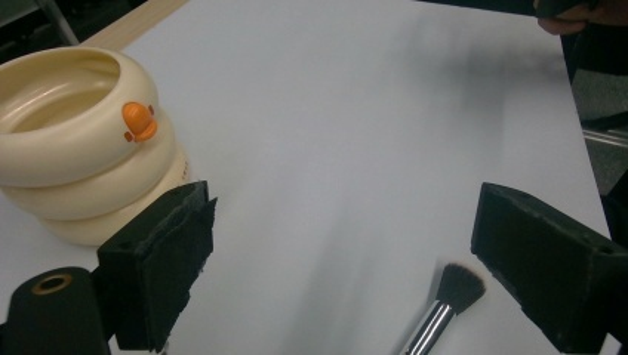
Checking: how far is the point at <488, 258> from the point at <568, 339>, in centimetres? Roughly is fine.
Around 3 cm.
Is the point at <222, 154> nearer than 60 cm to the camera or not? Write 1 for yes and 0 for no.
1
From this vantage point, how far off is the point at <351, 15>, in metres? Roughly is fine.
I'd estimate 0.44 m.
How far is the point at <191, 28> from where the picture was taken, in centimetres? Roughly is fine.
Around 41 cm.
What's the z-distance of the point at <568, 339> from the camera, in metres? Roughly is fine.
0.07 m.
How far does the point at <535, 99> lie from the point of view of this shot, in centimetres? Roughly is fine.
That's 33 cm.
